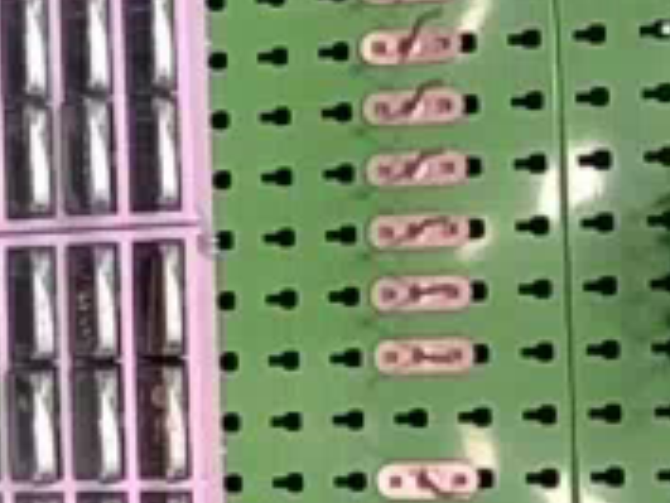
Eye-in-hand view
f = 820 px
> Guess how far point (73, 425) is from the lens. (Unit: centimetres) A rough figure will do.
50
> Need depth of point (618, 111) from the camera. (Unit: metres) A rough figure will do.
0.70
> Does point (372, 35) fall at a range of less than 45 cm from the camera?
No.
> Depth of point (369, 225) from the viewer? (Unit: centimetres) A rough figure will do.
68
